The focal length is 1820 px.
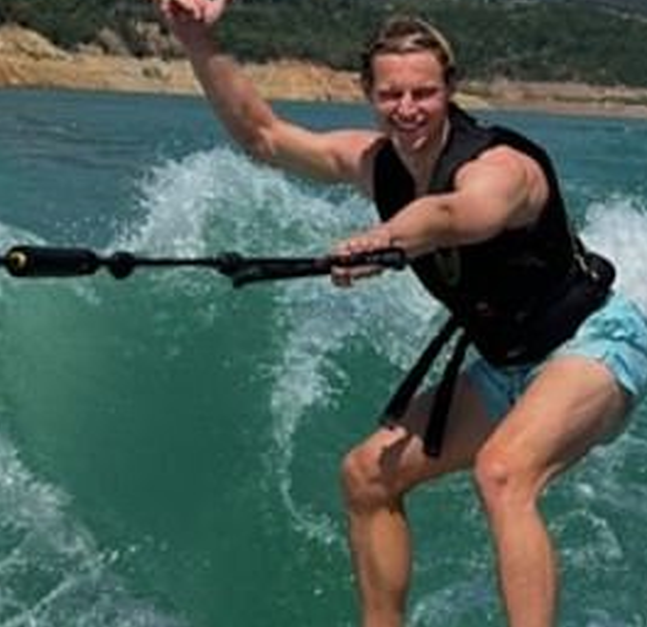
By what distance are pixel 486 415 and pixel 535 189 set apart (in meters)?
0.76

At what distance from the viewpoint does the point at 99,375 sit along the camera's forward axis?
9025mm

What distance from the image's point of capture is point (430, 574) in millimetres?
7337

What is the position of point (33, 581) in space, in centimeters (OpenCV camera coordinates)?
(-101, 93, 638)

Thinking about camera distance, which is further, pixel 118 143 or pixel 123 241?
pixel 118 143

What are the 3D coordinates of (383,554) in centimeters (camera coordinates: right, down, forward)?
(18, 74, 558)

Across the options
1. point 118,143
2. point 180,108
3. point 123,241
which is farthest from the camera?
point 180,108

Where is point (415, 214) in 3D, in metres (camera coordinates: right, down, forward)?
(0.24, -0.26, 4.83)

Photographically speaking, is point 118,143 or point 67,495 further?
point 118,143

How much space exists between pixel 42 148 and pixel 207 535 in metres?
27.5

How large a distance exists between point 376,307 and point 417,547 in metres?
4.10

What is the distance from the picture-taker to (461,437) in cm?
550

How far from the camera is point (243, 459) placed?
835 centimetres

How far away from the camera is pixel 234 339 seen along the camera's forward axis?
996 centimetres

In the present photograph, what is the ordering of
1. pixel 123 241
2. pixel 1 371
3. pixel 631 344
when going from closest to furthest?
pixel 631 344
pixel 1 371
pixel 123 241

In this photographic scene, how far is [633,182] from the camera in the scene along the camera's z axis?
87.3 ft

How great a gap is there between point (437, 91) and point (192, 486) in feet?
11.0

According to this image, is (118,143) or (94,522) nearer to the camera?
(94,522)

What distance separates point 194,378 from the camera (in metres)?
9.32

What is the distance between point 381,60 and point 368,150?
454 mm

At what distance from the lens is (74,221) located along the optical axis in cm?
1928

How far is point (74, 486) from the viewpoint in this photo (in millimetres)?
7444

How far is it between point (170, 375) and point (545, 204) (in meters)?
4.35
